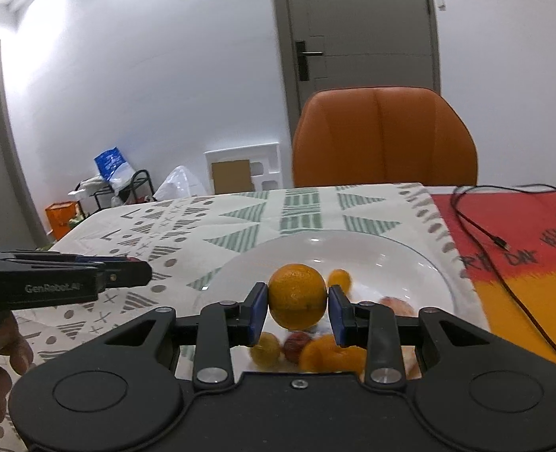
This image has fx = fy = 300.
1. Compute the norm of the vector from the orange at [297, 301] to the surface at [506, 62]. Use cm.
Approx. 114.4cm
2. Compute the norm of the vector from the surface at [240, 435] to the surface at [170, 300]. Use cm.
Approx. 28.6cm
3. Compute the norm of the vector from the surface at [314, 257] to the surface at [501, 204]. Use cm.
Approx. 33.6cm
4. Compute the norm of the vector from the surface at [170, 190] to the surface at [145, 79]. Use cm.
Approx. 75.3cm
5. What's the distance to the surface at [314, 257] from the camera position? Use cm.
Approx. 29.8cm
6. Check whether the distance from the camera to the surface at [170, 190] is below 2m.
Yes
